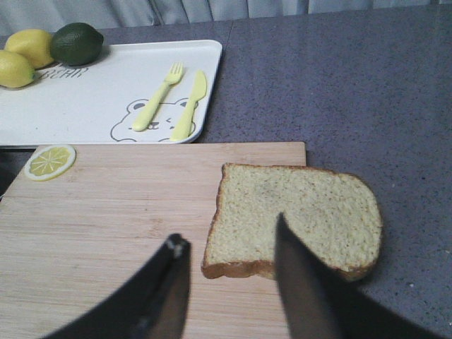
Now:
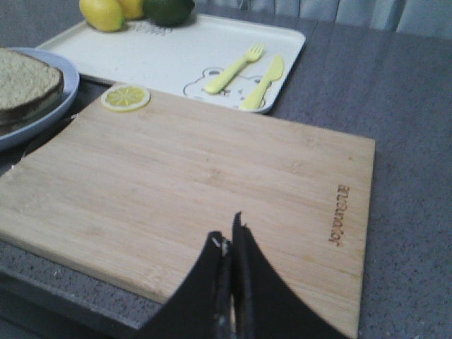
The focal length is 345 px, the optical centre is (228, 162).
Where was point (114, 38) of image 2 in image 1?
[28, 93]
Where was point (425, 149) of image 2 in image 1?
[354, 135]
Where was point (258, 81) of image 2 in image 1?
[184, 104]
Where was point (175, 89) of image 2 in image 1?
[102, 135]
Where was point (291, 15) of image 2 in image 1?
[205, 20]
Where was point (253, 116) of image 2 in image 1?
[185, 146]
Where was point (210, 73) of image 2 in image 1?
[134, 108]
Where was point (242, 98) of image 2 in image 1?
[172, 127]
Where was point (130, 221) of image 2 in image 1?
[77, 304]
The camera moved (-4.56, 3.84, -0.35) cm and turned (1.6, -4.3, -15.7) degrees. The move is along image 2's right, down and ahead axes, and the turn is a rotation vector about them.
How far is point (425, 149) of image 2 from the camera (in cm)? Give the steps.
Same point in image 1: (354, 135)
Lens distortion: small
Corrected for the turn = (354, 135) rotated by (-1.6, 4.3, 15.7) degrees = (385, 184)
Parallax in x = 385 - 425 = -40 px
Pixels from centre = 385 - 228 = 157 px
Depth = (focal length × move right - pixels from centre × move ahead) / parallax = (345 × (-4.56) - 157 × (-0.35)) / (-40) = (-1573.2 - (-54.95)) / (-40) = -1518.25 / (-40) = 38.0 cm
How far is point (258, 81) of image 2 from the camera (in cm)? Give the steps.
Same point in image 1: (184, 104)
Lens distortion: small
Corrected for the turn = (184, 104) rotated by (-1.6, 4.3, 15.7) degrees = (226, 108)
Parallax in x = 226 - 258 = -32 px
Pixels from centre = 226 - 228 = -2 px
Depth = (focal length × move right - pixels from centre × move ahead) / parallax = (345 × (-4.56) - (-2) × (-0.35)) / (-32) = (-1573.2 - 0.7) / (-32) = -1573.9 / (-32) = 49.2 cm
